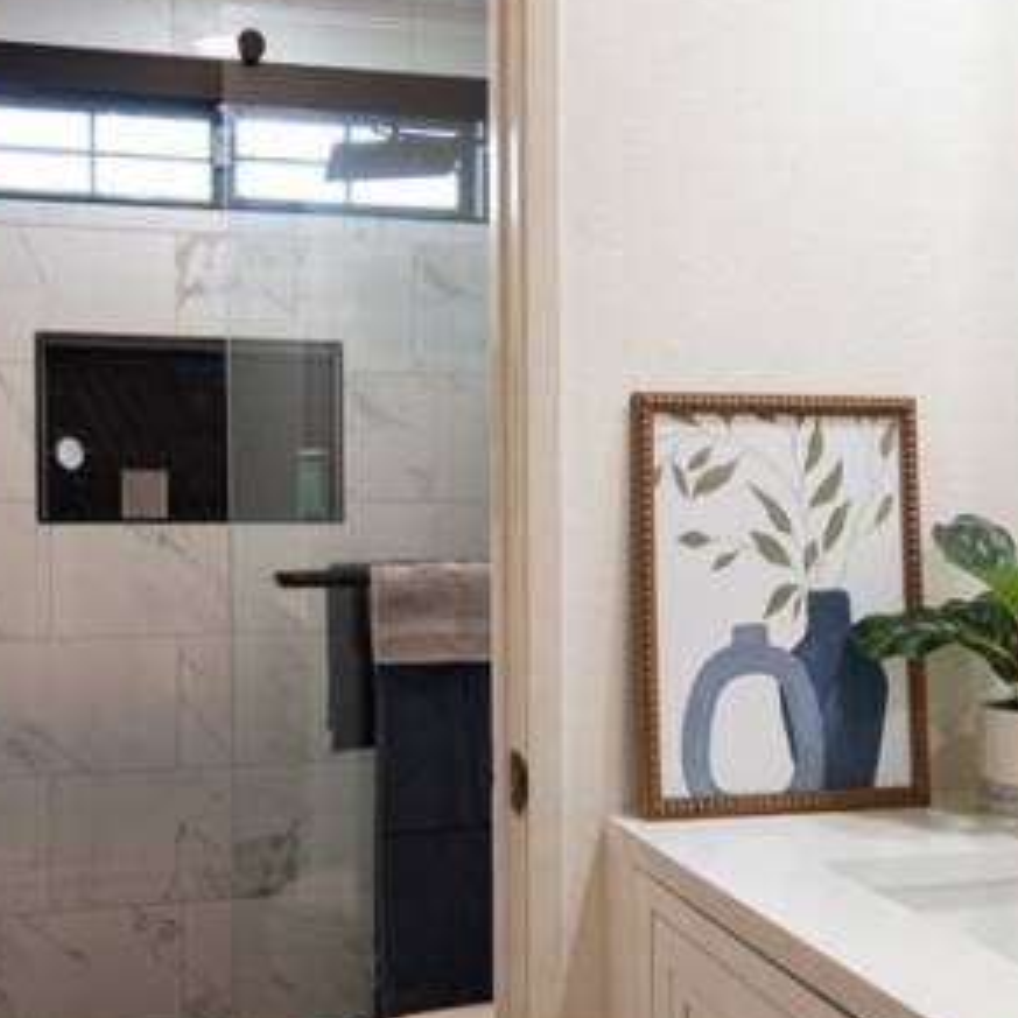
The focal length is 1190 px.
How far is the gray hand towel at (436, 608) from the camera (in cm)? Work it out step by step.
Endpoints: (368, 614), (491, 614)
True size ≈ 22.6 cm
Apparent size = 491 − 368 = 123 px
Distance = focal length × true size ÷ apparent size = 1190 × 22.6 ÷ 123 = 218.7 cm
